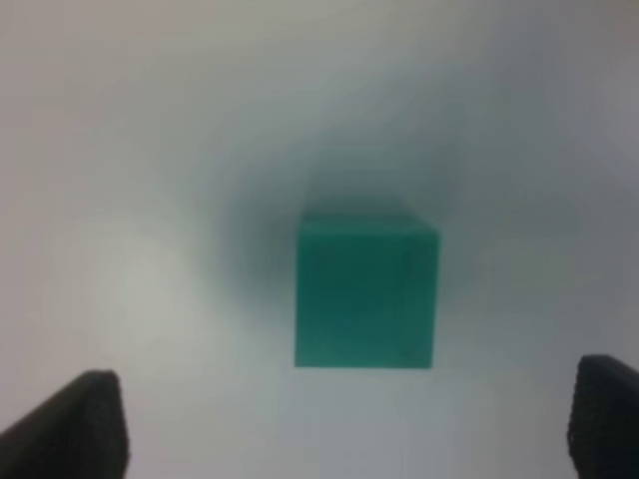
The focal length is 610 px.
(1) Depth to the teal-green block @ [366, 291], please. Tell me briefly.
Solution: Around 17.7 centimetres.
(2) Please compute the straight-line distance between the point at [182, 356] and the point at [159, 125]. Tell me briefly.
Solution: approx 8.1 centimetres
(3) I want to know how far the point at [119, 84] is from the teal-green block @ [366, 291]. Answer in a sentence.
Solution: I get 10.8 centimetres.
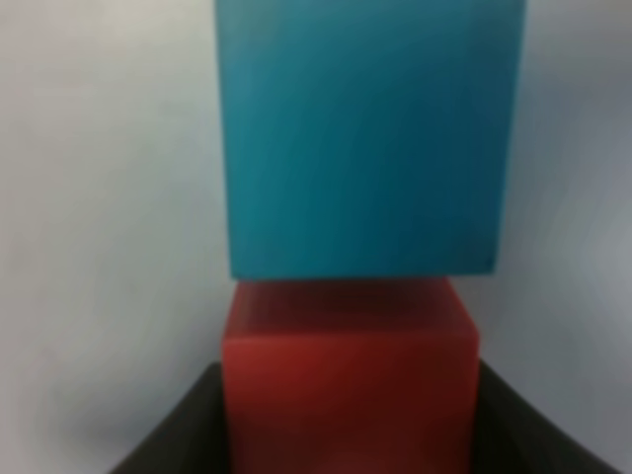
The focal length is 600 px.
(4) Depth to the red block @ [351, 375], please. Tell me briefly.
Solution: Around 9.4 centimetres.
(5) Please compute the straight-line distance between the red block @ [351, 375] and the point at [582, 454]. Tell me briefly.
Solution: approx 3.8 centimetres
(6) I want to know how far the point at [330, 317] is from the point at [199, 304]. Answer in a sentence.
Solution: I get 4.9 centimetres.
